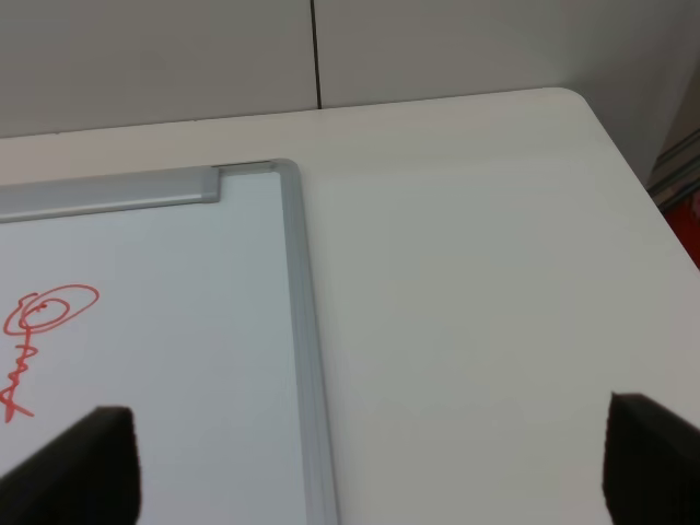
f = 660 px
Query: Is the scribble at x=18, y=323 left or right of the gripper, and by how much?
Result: 9.0 in to the left
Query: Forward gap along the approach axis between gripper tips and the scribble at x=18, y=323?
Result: ~13.0 in
